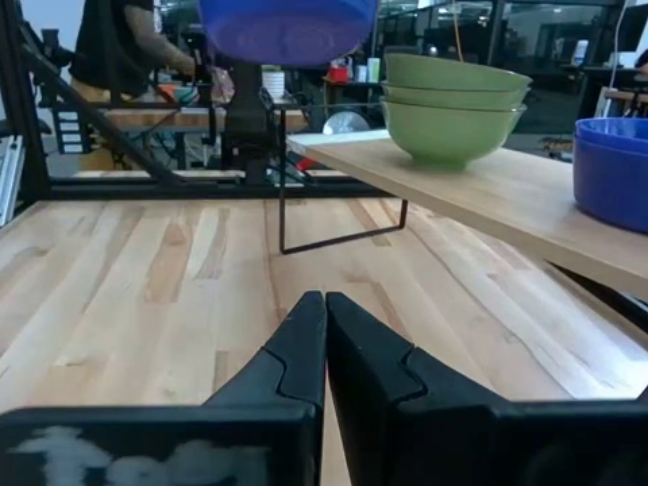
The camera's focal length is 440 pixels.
Of the spot at pixel (209, 388) and the spot at pixel (130, 203), the camera is closer to the spot at pixel (209, 388).
Comparing the spot at pixel (193, 181) with the spot at pixel (632, 56), the object at greater depth is the spot at pixel (632, 56).
From the viewpoint of this photo, the spot at pixel (46, 218) is 63.1 centimetres away.
The range from the camera to the spot at pixel (451, 124) is 34.4 centimetres.
The spot at pixel (37, 212) has a depth from the camera of 64.6 centimetres.
A straight line from the spot at pixel (37, 212) to the spot at pixel (193, 181) would be 24.8 centimetres long.
The spot at pixel (451, 124) and the spot at pixel (46, 218) sit about 59.2 centimetres from each other.
